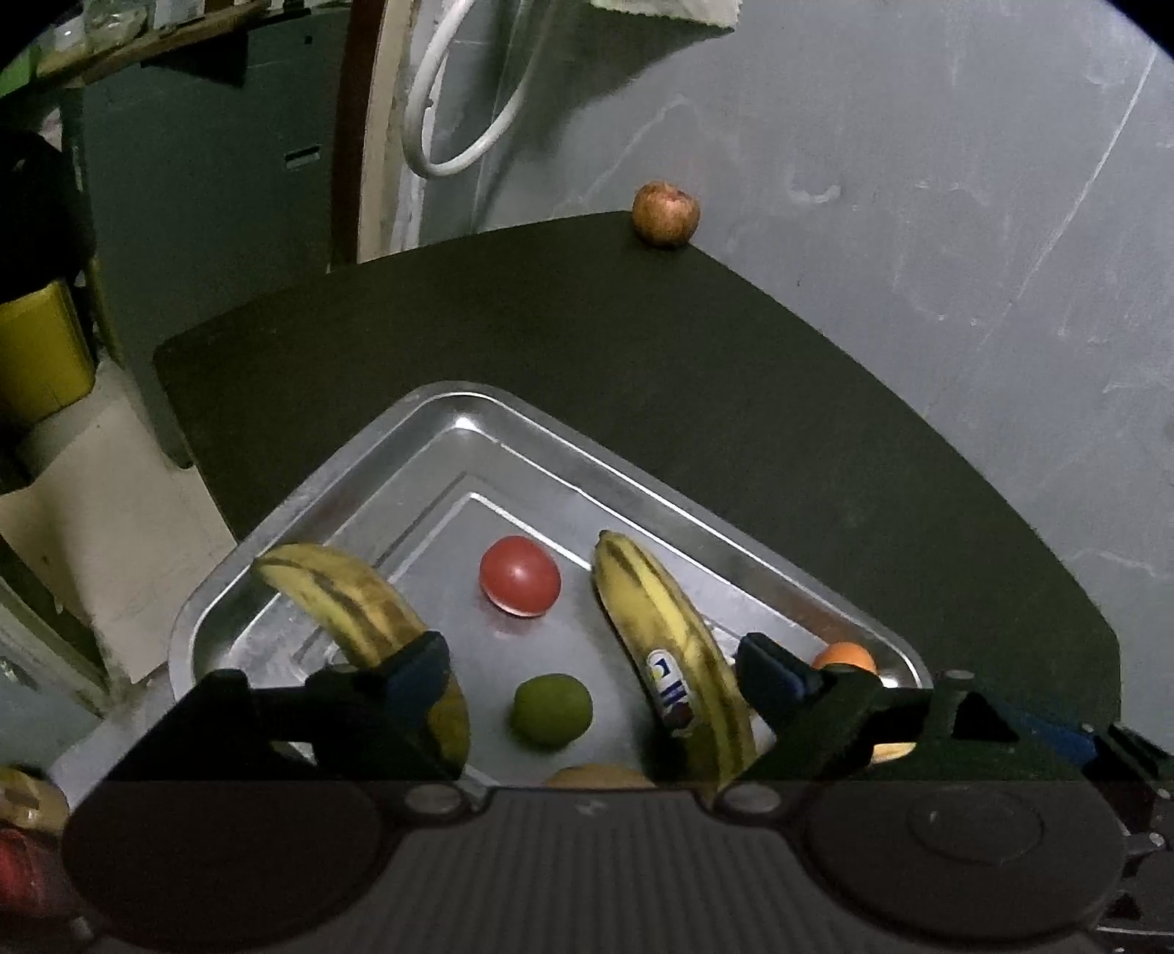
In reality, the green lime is 2.9 cm wide.
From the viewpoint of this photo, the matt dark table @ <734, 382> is 36.9 cm away.
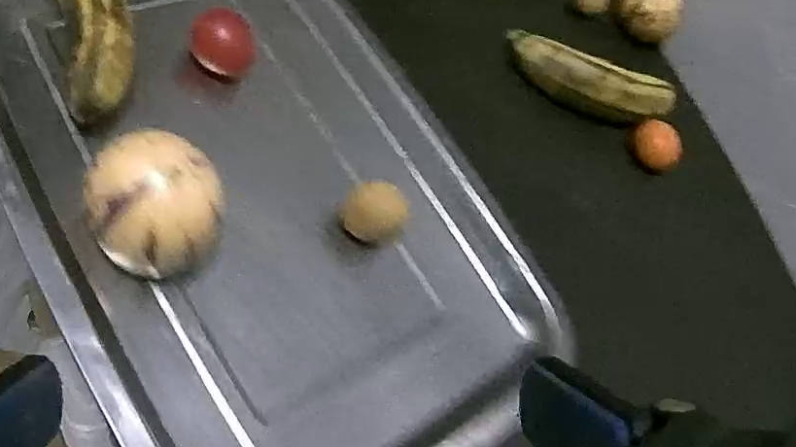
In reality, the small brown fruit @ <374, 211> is 2.8 cm wide.
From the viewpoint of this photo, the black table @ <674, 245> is 41.0 cm away.
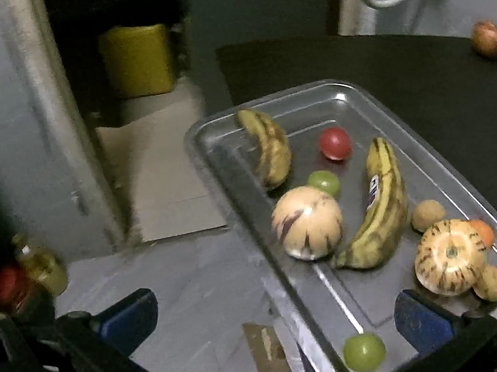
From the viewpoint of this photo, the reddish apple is 49.5 cm away.
